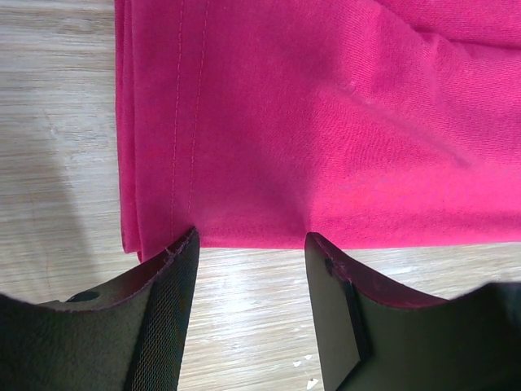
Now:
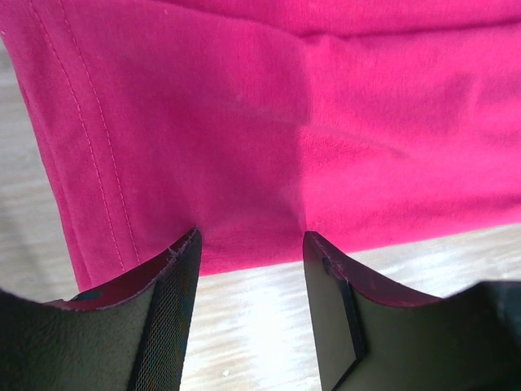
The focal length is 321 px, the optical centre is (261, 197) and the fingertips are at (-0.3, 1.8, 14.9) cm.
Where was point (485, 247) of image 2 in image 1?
[488, 257]
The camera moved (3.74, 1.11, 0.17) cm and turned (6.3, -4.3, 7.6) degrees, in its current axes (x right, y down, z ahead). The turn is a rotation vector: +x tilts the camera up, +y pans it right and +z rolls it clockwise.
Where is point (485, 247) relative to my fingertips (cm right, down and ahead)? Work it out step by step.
Same point in image 1: (488, 257)
Lens distortion: small
Corrected for the turn = (488, 257) rotated by (-6.3, 4.3, -7.6) degrees = (541, 264)
Shift in x = 541 - 485 = 56 px
Pixels from centre = 541 - 261 = 280 px
Depth = (focal length * move right - pixels from centre * move ahead) / shift = (321 * 3.74 - 280 * 0.17) / 56 = (1200.54 - 47.6) / 56 = 1152.94 / 56 = 20.6 cm
Right of the camera ≈ 14.6 cm
Down from the camera ≈ 3.2 cm
From the fingertips = (right, down, depth) - fingertips = (14.6, 3.2, 20.6) - (-0.3, 1.8, 14.9) = (14.9, 1.4, 5.7) cm
Between the fingers? no
